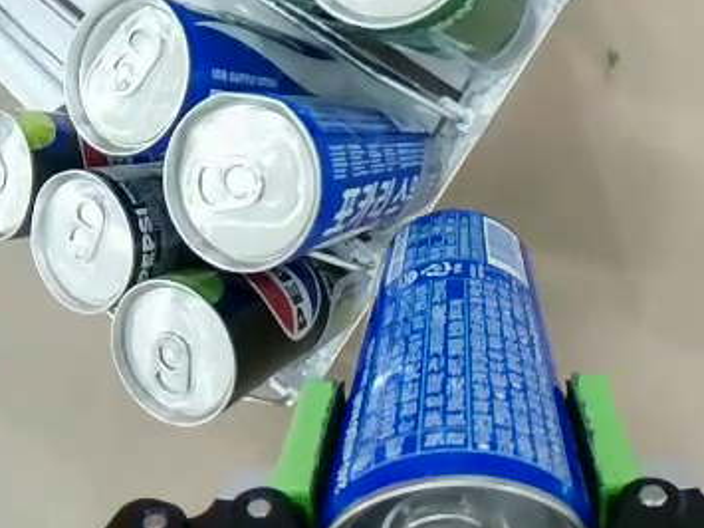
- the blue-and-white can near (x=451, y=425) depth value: 11.4 centimeters
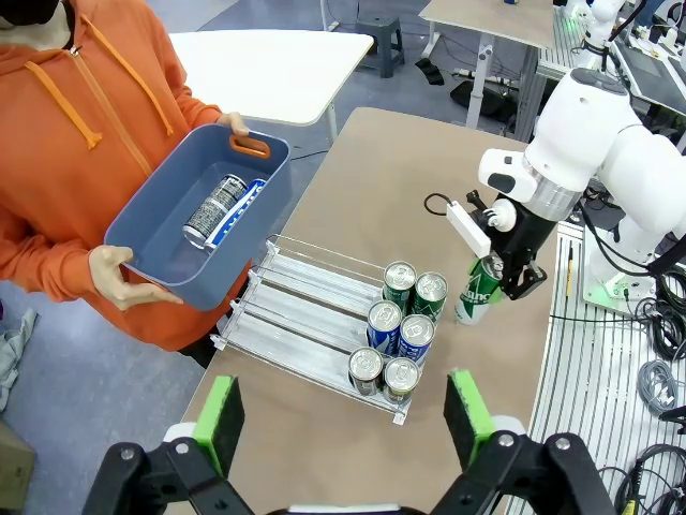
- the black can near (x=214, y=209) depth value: 57.4 centimeters
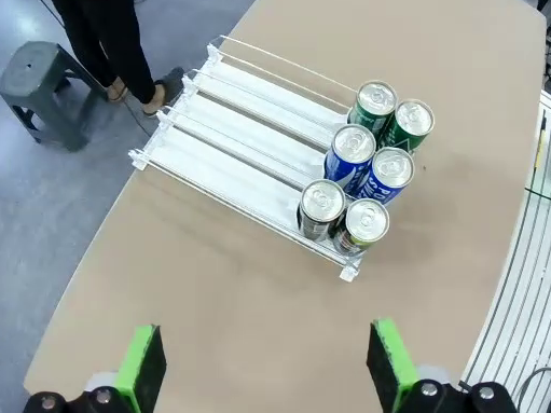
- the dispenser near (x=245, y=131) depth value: 60.1 centimeters
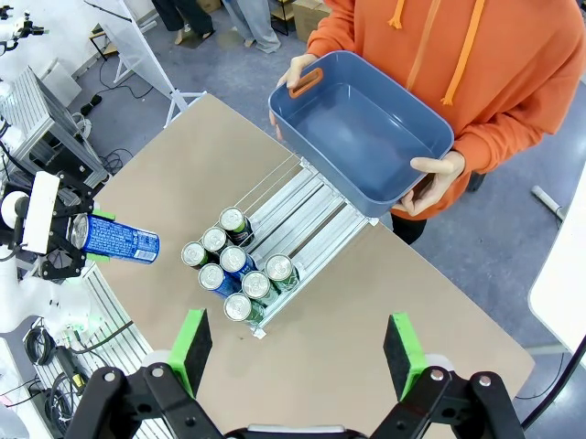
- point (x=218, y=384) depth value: 66.7 centimeters
